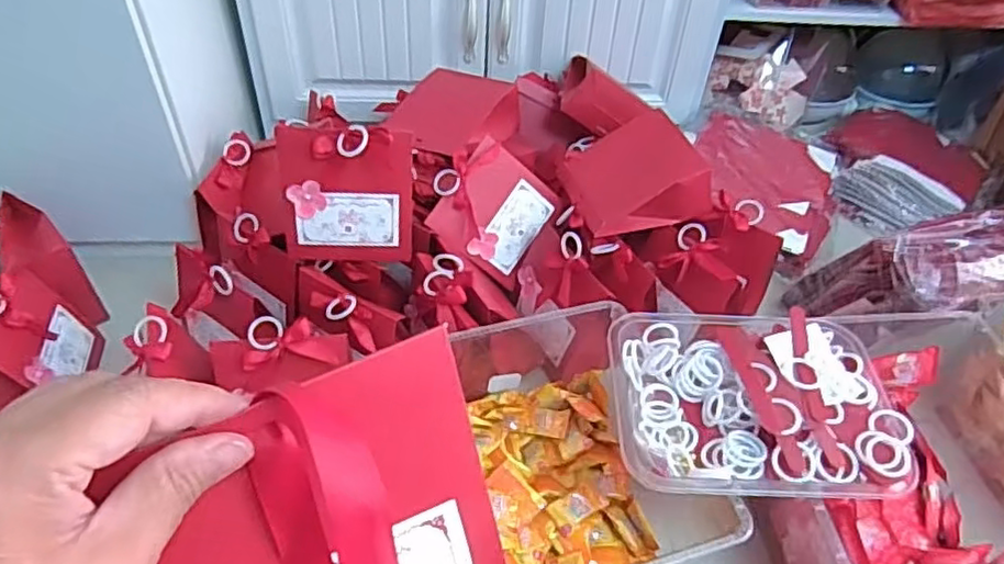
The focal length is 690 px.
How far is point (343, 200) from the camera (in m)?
0.80
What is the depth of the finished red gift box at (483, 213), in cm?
96.2
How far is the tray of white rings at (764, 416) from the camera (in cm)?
67.9
